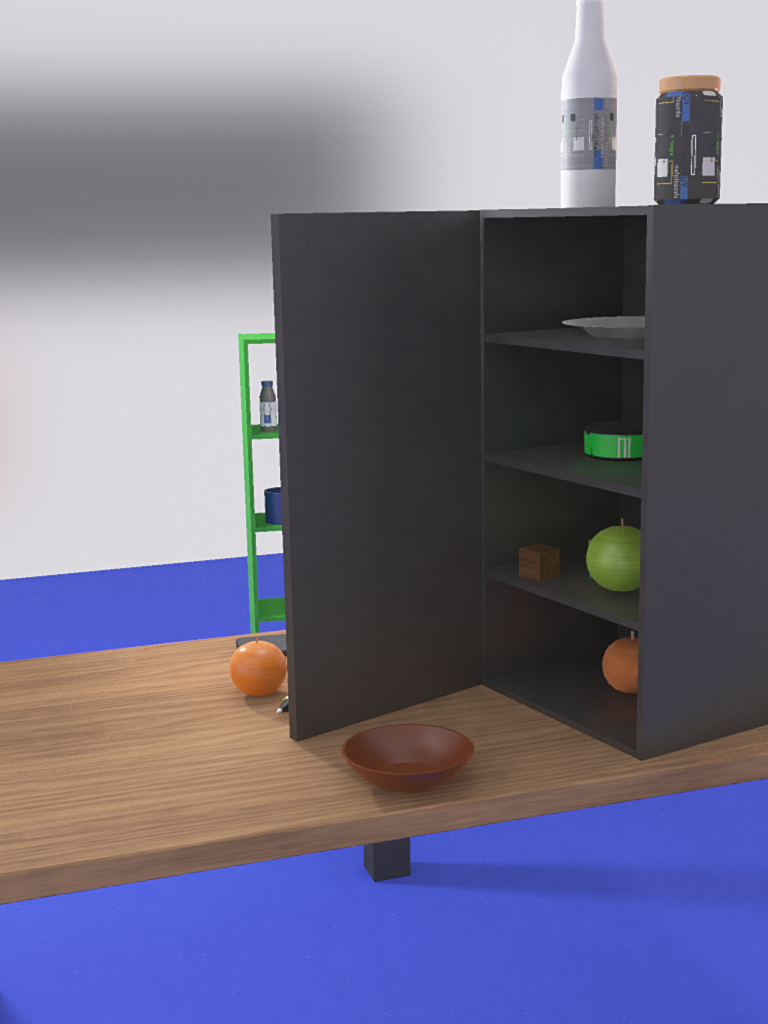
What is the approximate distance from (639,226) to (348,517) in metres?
0.512

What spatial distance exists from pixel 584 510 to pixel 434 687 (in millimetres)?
297

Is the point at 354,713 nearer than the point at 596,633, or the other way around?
the point at 354,713

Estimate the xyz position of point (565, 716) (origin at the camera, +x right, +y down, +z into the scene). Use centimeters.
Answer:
(20.6, 23.2, 153.8)

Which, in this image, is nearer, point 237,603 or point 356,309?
point 356,309

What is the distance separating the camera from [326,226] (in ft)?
4.646

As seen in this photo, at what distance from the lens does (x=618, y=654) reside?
1.586 m

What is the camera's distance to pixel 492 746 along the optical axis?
4.851ft

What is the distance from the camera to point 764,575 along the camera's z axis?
148.0 centimetres

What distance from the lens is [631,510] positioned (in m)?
1.712

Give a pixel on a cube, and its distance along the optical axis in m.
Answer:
[539, 562], 1.571 m

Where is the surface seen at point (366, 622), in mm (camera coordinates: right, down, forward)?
(-20, 125, 1534)

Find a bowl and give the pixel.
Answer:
(407, 756)

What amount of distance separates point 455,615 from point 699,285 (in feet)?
1.623

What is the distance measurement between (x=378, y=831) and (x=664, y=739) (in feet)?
1.099

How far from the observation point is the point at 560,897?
3.044 m

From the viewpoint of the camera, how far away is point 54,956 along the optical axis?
284.2cm

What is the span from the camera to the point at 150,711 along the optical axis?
1.606 m
